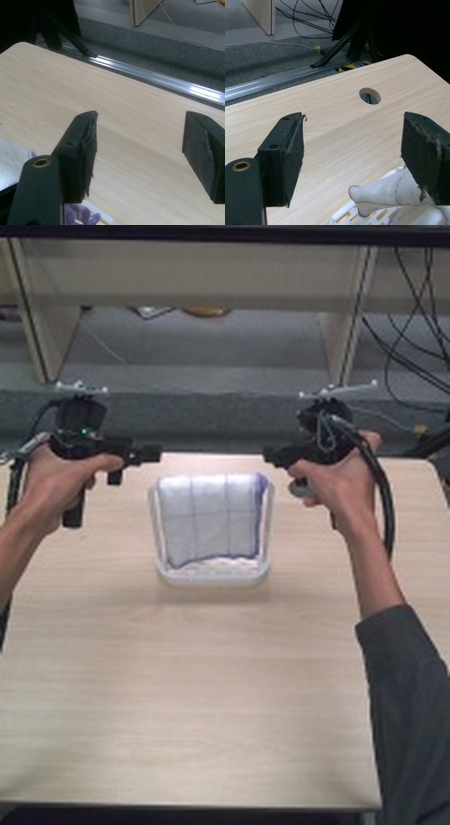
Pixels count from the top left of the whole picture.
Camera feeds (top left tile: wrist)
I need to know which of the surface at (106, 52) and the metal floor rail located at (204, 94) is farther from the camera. The surface at (106, 52)
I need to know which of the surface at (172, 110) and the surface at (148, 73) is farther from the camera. The surface at (148, 73)
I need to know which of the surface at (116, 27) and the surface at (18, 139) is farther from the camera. The surface at (116, 27)
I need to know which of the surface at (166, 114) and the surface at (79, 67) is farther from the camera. The surface at (79, 67)
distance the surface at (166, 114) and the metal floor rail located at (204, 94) Around 907 mm
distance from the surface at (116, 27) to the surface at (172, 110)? Around 1488 mm
